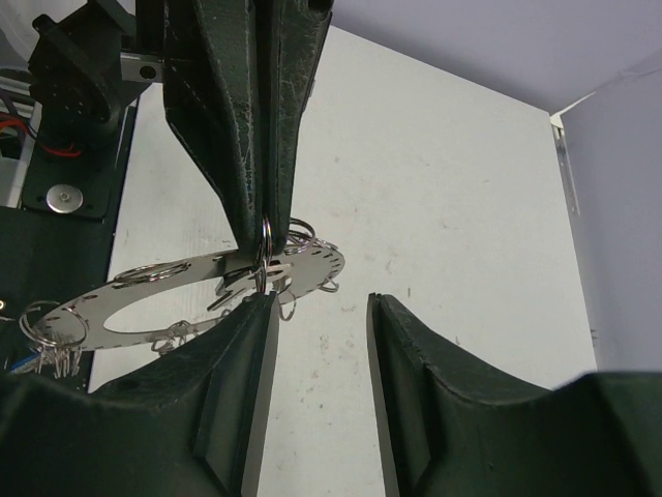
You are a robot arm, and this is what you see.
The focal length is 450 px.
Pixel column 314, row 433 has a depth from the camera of 0.46 metres.
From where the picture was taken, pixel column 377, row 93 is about 0.66 metres away.
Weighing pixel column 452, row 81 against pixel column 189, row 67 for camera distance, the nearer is pixel column 189, row 67.
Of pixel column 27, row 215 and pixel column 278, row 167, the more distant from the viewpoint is pixel column 27, row 215.
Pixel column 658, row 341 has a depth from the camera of 0.66 metres.
